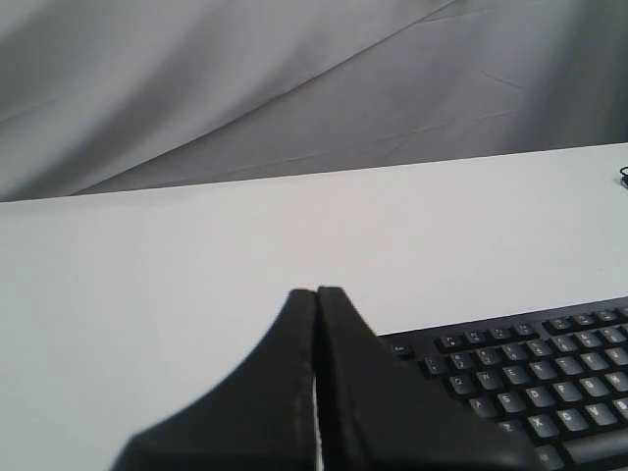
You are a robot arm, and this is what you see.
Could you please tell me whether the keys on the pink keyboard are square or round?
The keyboard is black, not pink; its keys are squarish.

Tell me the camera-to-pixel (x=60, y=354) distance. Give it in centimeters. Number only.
38.5

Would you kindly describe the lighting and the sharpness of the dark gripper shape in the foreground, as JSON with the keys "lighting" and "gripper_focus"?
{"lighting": "bright and even", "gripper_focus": "blurry"}

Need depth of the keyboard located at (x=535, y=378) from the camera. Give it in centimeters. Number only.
32.2

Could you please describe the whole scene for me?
A plain white surface fills most of the view, with a dark, pointed gripper shape reaching in from the bottom. Part of a black keyboard is at the lower right, and a smooth grey backdrop with soft folds is behind the surface. A small dark object is just visible at the right edge.

